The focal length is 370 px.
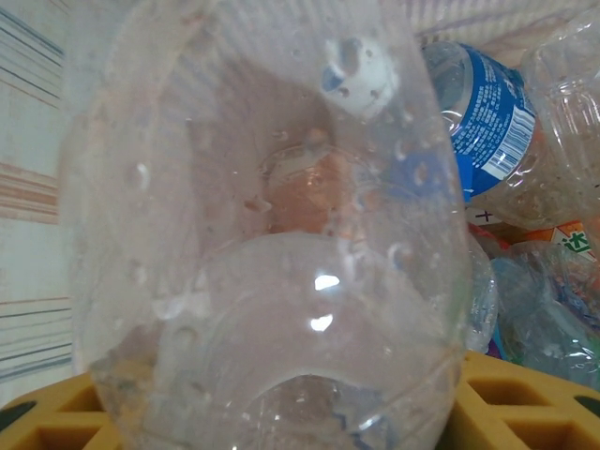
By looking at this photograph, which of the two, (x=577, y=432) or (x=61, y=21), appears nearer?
(x=577, y=432)

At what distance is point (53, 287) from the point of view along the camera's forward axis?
264 mm

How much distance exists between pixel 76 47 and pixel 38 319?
201 millimetres

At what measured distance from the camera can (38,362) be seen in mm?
251

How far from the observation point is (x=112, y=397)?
0.236ft

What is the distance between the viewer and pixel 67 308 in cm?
27.5

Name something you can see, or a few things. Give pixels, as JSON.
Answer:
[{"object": "clear plastic bottle", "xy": [263, 235]}]

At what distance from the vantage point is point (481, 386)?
7.1 centimetres

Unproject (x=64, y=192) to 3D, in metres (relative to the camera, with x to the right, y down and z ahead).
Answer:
(-0.172, -0.022, 0.268)

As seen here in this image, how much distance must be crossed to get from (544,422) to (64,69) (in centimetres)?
33.7

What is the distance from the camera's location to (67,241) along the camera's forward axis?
0.894ft

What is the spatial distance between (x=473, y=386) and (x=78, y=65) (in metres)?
0.319

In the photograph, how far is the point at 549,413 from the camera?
2.28 inches

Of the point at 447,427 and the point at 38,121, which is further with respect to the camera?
the point at 38,121

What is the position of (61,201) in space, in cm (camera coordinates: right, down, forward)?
(-17.4, -1.6, 26.8)

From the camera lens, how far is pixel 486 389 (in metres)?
0.071

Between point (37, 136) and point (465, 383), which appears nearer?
point (465, 383)

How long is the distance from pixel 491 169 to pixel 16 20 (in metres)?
0.306
